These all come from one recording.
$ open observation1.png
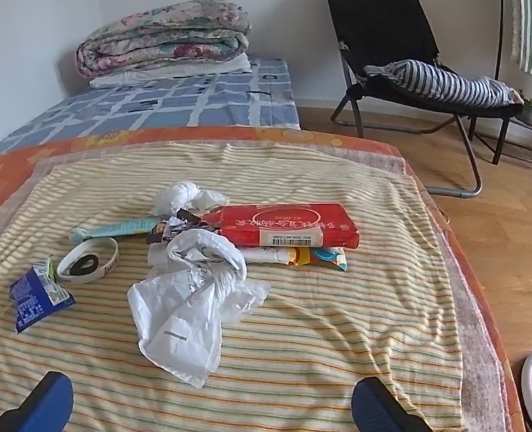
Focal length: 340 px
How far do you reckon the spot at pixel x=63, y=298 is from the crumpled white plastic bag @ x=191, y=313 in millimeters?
133mm

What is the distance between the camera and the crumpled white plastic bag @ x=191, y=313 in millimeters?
243mm

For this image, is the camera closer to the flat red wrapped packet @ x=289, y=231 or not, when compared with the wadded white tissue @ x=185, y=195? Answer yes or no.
yes

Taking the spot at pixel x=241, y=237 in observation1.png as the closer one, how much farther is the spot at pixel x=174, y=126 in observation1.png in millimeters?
453mm

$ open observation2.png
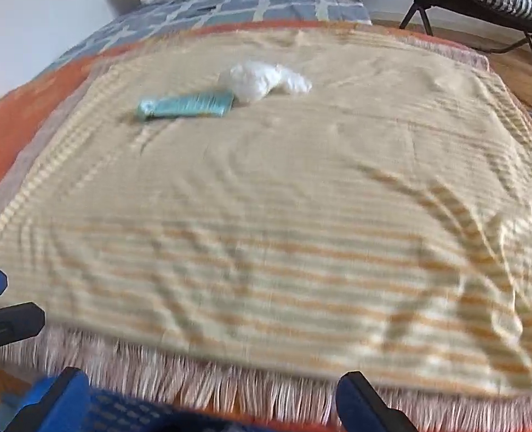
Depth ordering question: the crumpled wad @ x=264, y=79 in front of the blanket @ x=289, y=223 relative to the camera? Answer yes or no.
no

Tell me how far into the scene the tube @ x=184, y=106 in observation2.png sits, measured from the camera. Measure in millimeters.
334mm

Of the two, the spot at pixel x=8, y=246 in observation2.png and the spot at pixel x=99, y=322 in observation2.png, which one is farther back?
the spot at pixel x=8, y=246 in observation2.png

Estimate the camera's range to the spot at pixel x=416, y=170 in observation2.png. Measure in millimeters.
254mm

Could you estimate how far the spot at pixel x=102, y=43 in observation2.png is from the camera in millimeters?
855mm

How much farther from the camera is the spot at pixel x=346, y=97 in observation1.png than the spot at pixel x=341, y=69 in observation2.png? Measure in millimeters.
901mm

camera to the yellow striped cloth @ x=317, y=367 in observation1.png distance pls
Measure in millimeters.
237mm

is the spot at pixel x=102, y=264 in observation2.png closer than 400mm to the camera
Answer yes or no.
yes

